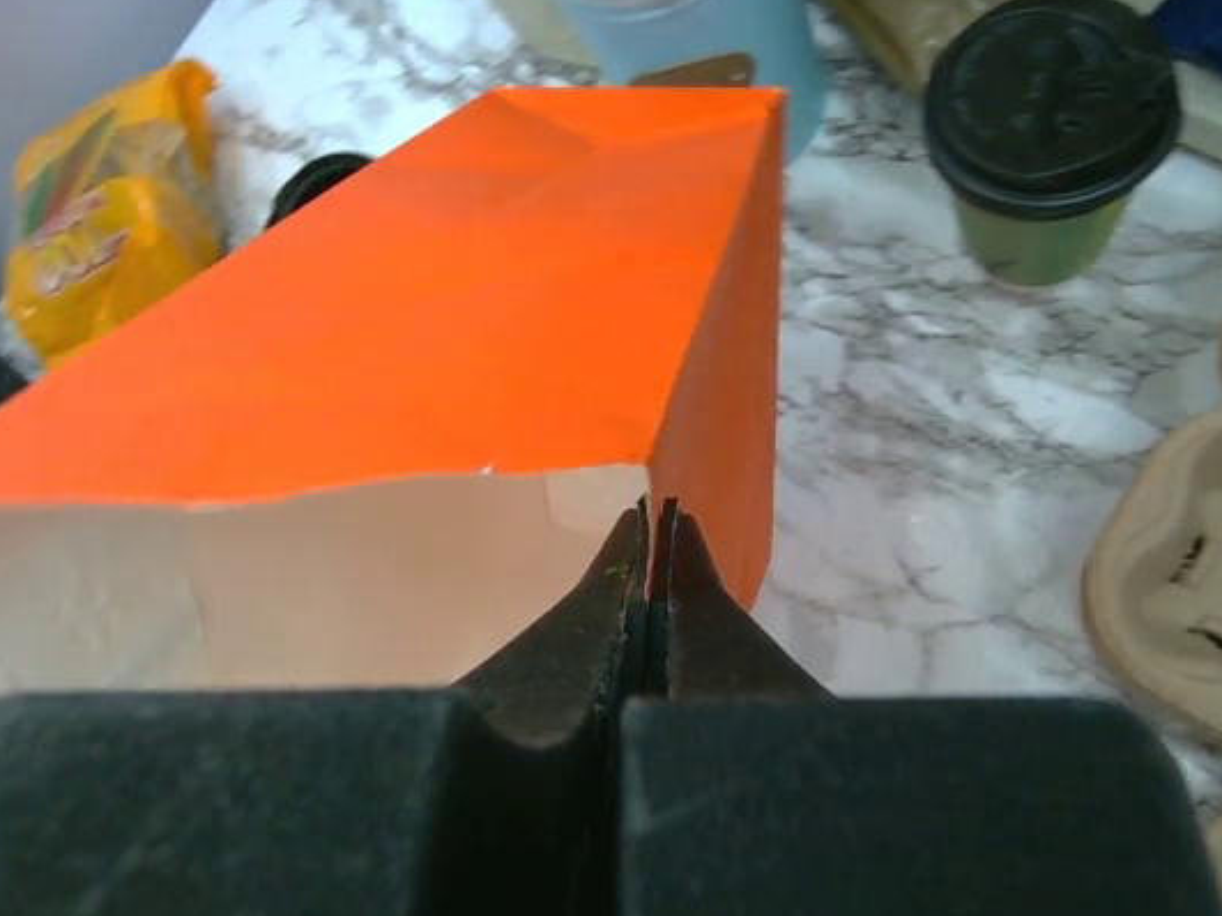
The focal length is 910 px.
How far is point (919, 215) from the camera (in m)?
0.447
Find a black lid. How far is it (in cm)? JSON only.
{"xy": [1050, 100], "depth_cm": 32.0}
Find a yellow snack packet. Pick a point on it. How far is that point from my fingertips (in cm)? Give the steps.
Where the fingertips would meet: at (659, 536), depth ≈ 14.9 cm
Yellow snack packet: at (116, 187), depth ≈ 50.5 cm
Forward = object depth − fingertip depth = 50.5 − 14.9 = 35.6 cm
Right of the fingertips ≈ -32.2 cm
Down from the fingertips ≈ -14.9 cm
Total distance = √(forward² + right² + down²) = √(35.6² + (-32.2)² + (-14.9)²) = 50.3 cm
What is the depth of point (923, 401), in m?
0.421
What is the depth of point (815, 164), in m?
0.472
